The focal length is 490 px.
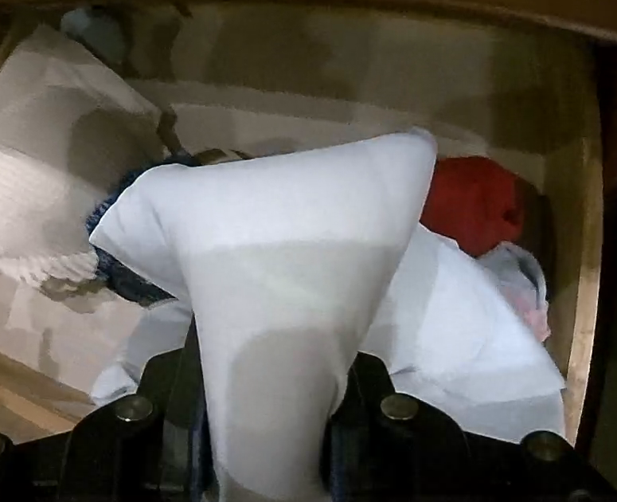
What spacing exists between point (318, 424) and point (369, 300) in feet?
0.10

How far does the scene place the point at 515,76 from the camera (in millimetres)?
284

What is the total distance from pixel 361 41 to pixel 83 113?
7.31 inches

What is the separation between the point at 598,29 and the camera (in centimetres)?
12.1

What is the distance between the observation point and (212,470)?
8.3 centimetres

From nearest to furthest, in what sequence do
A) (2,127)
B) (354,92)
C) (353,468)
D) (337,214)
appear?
1. (353,468)
2. (337,214)
3. (2,127)
4. (354,92)

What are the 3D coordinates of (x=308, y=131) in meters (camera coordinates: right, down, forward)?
(0.000, -0.072, 0.294)

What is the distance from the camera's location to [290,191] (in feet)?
0.34

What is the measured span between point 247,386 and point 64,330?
244 mm

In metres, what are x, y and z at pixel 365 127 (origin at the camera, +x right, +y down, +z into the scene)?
(0.035, -0.074, 0.289)

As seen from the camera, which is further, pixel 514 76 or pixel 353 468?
pixel 514 76

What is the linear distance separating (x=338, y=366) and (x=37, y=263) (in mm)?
211

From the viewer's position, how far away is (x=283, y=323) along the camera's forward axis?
3.65 inches

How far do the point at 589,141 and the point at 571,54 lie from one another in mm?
58

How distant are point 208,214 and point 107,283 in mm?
182

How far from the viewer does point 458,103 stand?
0.29 meters

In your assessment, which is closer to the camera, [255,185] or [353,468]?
[353,468]

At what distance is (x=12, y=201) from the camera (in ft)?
0.76

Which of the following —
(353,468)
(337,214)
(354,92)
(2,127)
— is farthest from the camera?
(354,92)

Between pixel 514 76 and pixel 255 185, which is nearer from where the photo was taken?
pixel 255 185

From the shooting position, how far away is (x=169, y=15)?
32.8 cm

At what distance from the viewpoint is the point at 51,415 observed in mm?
196

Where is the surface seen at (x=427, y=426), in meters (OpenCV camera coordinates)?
(0.021, 0.030, 0.079)
